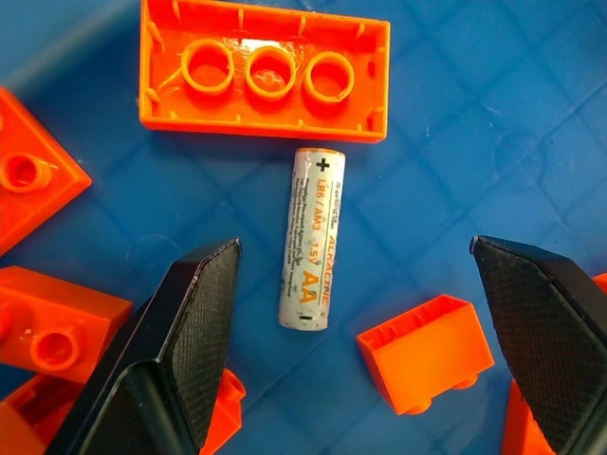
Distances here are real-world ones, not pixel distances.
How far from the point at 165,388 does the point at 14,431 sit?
55 mm

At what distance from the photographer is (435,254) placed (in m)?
0.12

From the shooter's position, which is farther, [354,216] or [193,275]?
[354,216]

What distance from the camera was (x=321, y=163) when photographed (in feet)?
0.33

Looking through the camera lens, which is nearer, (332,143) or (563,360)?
(563,360)

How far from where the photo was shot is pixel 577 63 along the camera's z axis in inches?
5.25

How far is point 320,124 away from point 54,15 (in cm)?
6.9

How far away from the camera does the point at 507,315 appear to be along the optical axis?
0.278 ft

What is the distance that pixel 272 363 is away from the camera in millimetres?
115

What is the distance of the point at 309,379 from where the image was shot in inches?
4.63

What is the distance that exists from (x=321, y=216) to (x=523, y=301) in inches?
2.07

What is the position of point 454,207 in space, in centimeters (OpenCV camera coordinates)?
(5.2, -0.7, 12.5)

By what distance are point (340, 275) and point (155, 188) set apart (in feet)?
0.20

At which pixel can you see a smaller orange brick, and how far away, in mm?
[425, 353], 107 mm

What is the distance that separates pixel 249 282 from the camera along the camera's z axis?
0.368 ft

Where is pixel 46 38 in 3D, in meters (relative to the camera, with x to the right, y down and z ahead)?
(-0.060, -0.045, 0.088)

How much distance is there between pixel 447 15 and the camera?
0.12 metres

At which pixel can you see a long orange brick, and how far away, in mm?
[265,70], 98 mm
